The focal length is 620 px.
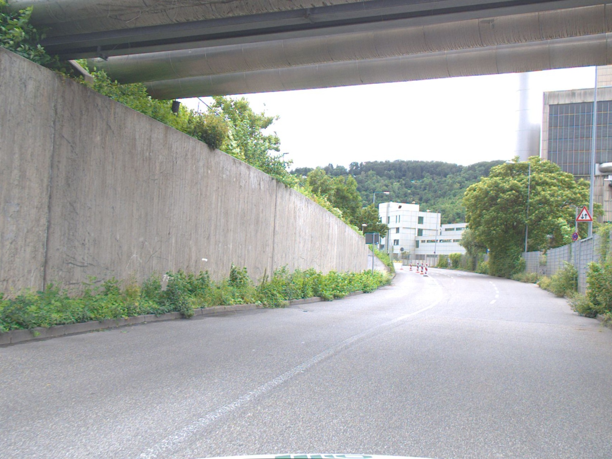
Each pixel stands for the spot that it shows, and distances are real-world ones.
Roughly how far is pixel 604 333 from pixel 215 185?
31.4ft

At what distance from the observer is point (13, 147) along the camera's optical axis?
991 centimetres

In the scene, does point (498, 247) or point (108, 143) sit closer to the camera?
point (108, 143)

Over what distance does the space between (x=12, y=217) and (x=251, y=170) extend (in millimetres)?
8921

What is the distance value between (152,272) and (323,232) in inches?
524

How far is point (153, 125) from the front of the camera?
13478 millimetres

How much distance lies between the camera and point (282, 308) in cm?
1599

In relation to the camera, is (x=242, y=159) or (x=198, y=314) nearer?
(x=198, y=314)

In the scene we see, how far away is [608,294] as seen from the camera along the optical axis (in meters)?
15.5

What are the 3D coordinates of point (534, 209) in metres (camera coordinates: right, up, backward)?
(22.91, 1.94, -62.37)

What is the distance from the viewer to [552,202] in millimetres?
62530

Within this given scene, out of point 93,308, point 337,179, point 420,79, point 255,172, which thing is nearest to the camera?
point 93,308

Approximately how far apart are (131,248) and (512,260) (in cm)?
5678

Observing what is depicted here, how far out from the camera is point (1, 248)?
32.0 ft

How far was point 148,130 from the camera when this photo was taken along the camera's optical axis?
13.3 metres

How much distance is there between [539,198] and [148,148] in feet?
181

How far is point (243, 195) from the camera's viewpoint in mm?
17677

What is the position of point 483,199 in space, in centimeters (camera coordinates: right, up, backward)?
(1926, 312, -6765)

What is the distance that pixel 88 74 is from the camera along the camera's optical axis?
45.9 feet

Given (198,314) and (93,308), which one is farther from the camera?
(198,314)

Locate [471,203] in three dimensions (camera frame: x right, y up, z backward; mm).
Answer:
(17720, 2645, -66748)

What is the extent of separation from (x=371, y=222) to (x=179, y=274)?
202ft

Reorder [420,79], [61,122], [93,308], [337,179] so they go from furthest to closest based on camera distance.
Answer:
1. [337,179]
2. [420,79]
3. [61,122]
4. [93,308]
